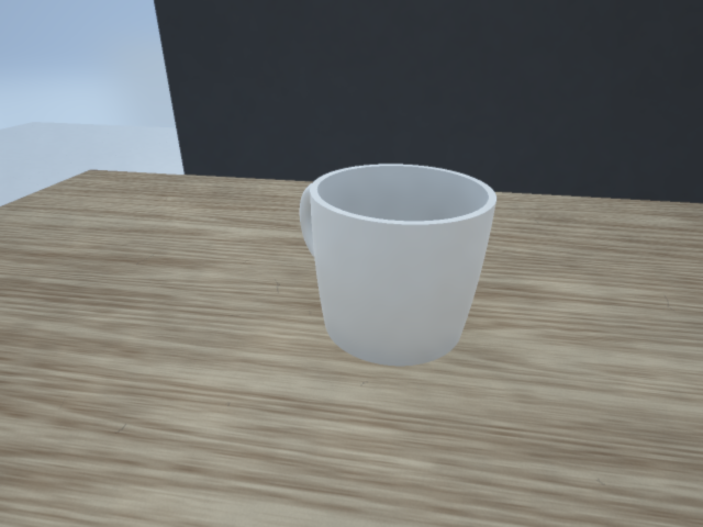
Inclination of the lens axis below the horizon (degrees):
28
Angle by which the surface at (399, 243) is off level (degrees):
89
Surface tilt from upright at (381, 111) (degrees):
0
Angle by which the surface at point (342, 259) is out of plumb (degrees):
2
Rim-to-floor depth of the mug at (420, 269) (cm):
8.0
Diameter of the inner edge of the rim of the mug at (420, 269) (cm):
9.1
